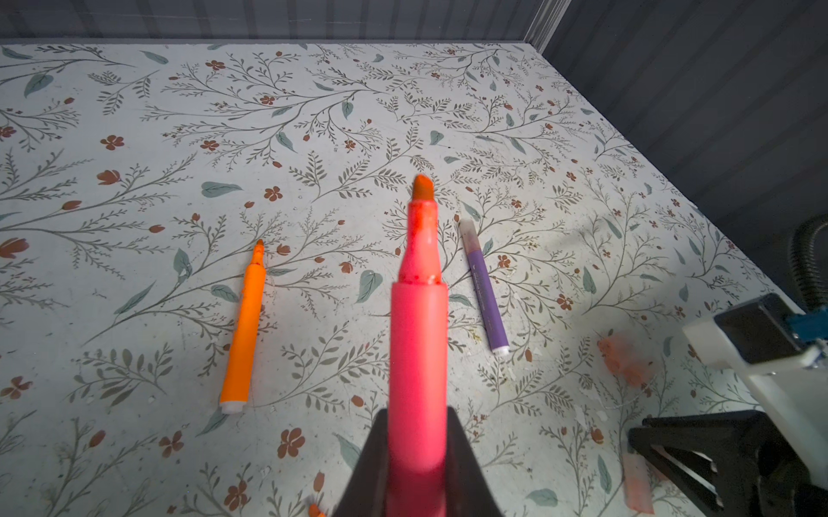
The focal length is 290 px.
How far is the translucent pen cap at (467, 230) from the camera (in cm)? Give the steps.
Physical size ≈ 3.7 cm
Endpoints: (464, 219), (473, 251)
Apparent size = sqrt((473 - 464)^2 + (251 - 219)^2) = 33 px
Distance from the camera = focal length * physical size / apparent size = 290 * 3.7 / 33 = 32.5 cm
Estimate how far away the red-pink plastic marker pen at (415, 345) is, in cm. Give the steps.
Physical size ≈ 1.4 cm
Endpoints: (390, 345), (447, 346)
Apparent size = sqrt((447 - 390)^2 + (346 - 345)^2) = 57 px
Distance from the camera = focal length * physical size / apparent size = 290 * 1.4 / 57 = 7.1 cm
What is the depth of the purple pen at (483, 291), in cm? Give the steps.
Physical size ≈ 13.5 cm
Endpoints: (463, 219), (502, 355)
Apparent size = sqrt((502 - 463)^2 + (355 - 219)^2) = 141 px
Distance from the camera = focal length * physical size / apparent size = 290 * 13.5 / 141 = 27.8 cm
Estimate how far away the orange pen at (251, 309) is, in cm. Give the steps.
Physical size ≈ 11.6 cm
Endpoints: (231, 413), (264, 247)
Apparent size = sqrt((264 - 231)^2 + (413 - 247)^2) = 169 px
Distance from the camera = focal length * physical size / apparent size = 290 * 11.6 / 169 = 19.9 cm
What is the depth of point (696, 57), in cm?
47.4
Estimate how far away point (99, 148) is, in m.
0.255
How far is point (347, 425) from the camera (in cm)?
20.5
